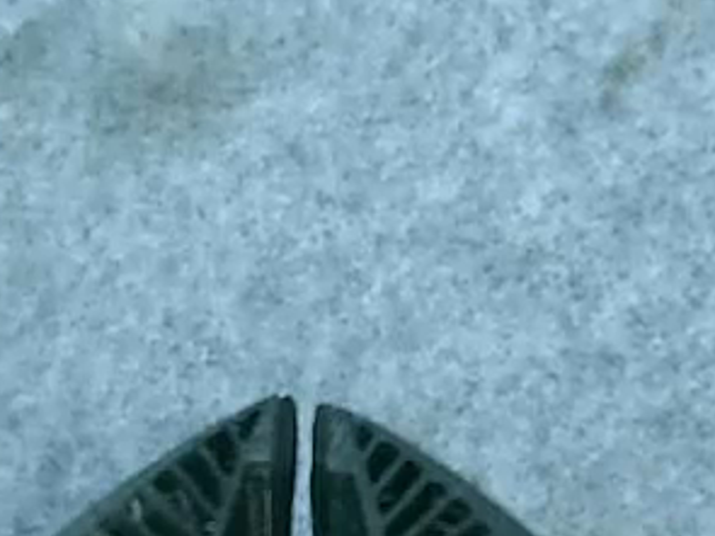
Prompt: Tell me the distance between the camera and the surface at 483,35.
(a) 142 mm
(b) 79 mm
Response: a

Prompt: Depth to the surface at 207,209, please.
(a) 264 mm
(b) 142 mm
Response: b

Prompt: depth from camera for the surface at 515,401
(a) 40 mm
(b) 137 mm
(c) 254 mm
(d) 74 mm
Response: b

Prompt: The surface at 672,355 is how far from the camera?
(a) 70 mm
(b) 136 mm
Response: b

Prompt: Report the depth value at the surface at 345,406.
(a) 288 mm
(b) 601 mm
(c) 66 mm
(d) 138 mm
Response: d

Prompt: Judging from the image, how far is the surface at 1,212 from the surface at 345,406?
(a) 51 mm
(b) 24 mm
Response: a

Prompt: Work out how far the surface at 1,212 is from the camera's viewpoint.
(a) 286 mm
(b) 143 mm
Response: b

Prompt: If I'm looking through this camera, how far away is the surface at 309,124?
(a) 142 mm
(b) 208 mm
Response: a

